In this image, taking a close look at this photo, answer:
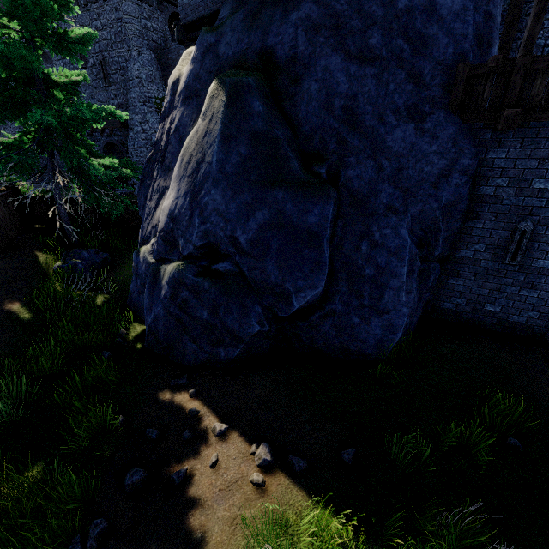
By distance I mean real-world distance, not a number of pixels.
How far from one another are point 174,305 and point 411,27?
761cm

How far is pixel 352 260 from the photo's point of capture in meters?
6.04

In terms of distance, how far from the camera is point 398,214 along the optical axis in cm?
591

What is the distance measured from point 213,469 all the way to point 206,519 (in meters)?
0.60

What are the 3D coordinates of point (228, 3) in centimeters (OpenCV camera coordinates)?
(-125, -735, 745)

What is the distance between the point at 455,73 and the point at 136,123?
2274 centimetres

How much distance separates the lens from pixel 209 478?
159 inches

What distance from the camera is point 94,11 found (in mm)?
20031

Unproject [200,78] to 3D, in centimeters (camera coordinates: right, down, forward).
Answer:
(-199, -527, 738)

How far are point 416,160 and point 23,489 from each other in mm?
8829

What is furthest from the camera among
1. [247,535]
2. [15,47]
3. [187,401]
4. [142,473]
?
[15,47]

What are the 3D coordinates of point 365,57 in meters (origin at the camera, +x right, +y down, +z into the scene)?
(1.92, -4.57, 5.77)

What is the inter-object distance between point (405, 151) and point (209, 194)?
4.20 m

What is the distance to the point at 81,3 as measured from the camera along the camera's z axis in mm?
20234

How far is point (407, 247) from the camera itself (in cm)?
598

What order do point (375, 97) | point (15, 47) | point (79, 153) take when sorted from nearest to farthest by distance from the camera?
point (375, 97) < point (15, 47) < point (79, 153)

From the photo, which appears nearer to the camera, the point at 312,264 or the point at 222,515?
the point at 222,515

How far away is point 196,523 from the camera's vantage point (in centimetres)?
358

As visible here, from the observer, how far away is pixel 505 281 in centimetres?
662

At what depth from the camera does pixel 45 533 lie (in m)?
3.37

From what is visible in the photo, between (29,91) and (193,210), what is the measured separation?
25.9ft

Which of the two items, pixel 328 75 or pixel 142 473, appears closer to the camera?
pixel 142 473
